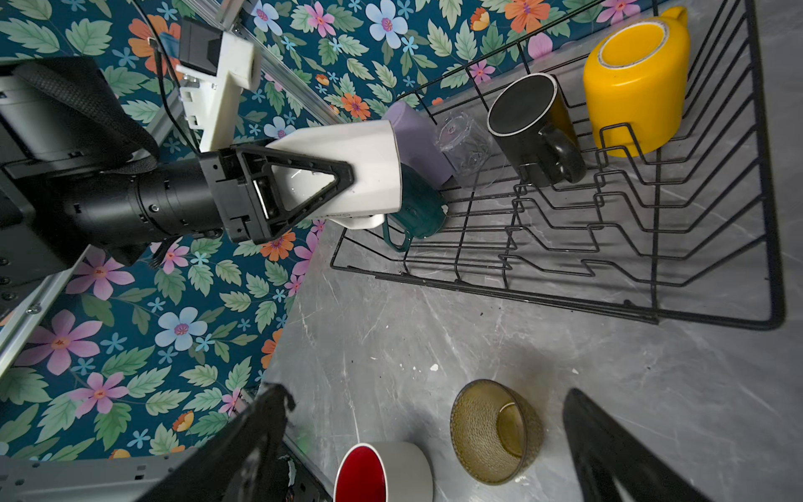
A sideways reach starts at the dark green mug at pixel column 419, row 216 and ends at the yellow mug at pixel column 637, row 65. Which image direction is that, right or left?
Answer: Right
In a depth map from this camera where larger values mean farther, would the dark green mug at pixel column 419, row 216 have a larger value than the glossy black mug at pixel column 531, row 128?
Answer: Yes
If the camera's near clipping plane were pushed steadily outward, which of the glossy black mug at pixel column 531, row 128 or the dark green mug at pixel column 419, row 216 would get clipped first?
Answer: The glossy black mug
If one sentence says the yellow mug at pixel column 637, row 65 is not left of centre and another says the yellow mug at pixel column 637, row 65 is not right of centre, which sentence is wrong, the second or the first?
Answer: The second
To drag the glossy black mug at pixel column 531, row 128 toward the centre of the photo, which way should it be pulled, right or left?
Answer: Left
